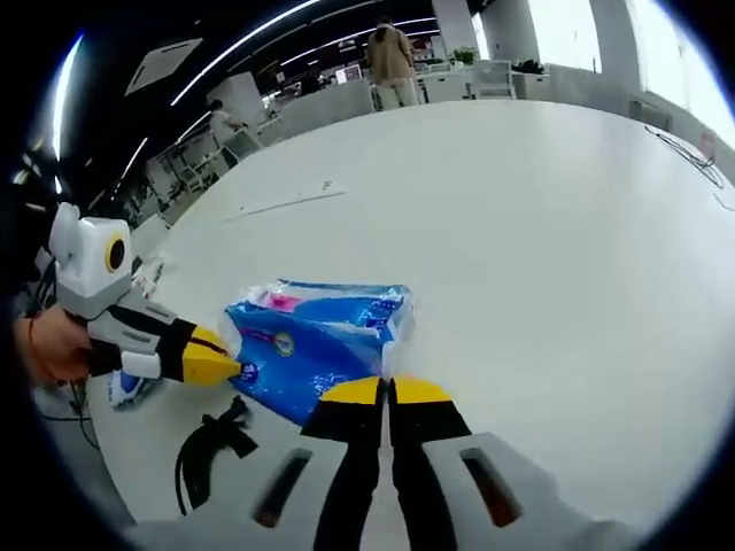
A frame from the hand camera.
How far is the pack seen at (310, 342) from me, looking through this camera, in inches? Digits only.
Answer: 5.7
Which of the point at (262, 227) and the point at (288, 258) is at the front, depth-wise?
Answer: point at (288, 258)
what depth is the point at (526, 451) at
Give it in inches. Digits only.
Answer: 3.2
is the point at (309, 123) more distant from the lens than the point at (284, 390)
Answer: yes
